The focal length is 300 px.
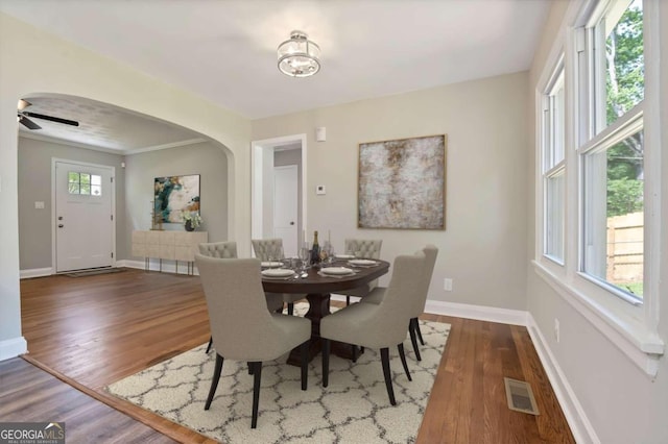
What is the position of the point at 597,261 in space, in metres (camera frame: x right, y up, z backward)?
(1.32, -0.20, -1.51)

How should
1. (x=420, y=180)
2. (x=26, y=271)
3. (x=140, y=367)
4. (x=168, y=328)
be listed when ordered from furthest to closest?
1. (x=26, y=271)
2. (x=420, y=180)
3. (x=168, y=328)
4. (x=140, y=367)

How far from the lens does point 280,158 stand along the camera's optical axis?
21.7 feet

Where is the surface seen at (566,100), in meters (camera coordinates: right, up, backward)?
(1.36, 0.71, -1.77)

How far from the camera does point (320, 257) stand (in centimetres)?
252

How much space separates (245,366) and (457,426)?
1.45 meters

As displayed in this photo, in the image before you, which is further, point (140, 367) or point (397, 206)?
point (397, 206)

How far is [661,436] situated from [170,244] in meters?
6.25

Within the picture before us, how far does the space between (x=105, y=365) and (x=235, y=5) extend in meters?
2.79

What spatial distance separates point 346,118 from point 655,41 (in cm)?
330

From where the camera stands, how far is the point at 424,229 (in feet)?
11.6

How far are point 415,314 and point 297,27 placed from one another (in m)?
2.41

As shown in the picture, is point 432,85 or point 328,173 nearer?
point 432,85

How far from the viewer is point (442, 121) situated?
3463 millimetres

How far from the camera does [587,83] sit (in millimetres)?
1616

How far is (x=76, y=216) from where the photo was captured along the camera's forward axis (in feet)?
20.0

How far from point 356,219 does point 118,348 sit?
2.75m

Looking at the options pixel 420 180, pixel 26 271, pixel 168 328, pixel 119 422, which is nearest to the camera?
pixel 119 422

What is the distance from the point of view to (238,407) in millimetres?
1740

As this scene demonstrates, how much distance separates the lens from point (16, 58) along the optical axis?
234 cm

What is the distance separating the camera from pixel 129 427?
1.55m

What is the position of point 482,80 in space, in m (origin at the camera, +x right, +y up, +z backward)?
(1.61, 1.53, -3.27)

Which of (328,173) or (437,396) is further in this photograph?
(328,173)
